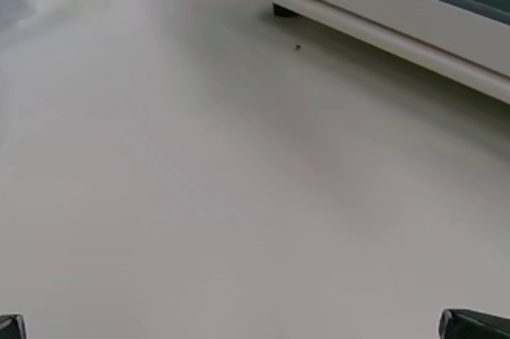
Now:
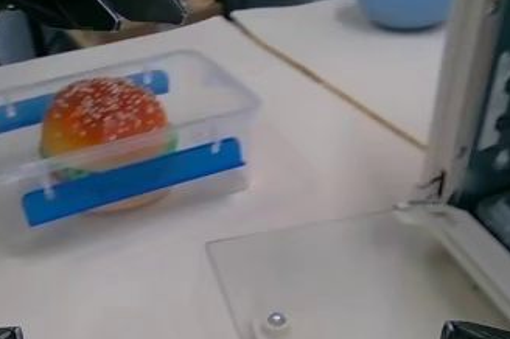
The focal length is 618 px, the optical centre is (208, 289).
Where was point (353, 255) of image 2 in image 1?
[163, 41]
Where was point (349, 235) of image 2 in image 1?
[155, 26]
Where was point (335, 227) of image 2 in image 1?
[138, 23]
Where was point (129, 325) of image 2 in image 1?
out of view
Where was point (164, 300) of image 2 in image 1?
out of view
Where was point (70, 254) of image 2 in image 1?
out of view
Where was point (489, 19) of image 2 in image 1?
out of view
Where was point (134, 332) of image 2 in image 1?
out of view
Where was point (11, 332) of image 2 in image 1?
on the gripper
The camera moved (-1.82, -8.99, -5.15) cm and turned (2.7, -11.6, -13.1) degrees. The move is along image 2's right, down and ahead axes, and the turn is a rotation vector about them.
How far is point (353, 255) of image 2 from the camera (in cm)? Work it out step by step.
Same point in image 1: (163, 41)
Lens distortion: small
With the camera's turn undone = (163, 41) rotated by (-2.7, 11.6, 13.1) degrees = (342, 81)
Disparity in y = 81 − 255 = -174 px
Pixels from centre = 81 − 289 = -208 px
Depth = (focal length × move down − pixels from centre × move ahead) / disparity = (618 × (-8.99) − (-208) × (-5.15)) / (-174) = (-5555.82 − 1071.2) / (-174) = -6627.02 / (-174) = 38.1 cm
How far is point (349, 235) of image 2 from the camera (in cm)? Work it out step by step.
Same point in image 1: (155, 26)
Lens distortion: small
With the camera's turn undone = (155, 26) rotated by (-2.7, 11.6, 13.1) degrees = (337, 66)
Disparity in y = 66 − 235 = -169 px
Pixels from centre = 66 − 289 = -223 px
Depth = (focal length × move down − pixels from centre × move ahead) / disparity = (618 × (-8.99) − (-223) × (-5.15)) / (-169) = (-5555.82 − 1148.45) / (-169) = -6704.27 / (-169) = 39.7 cm
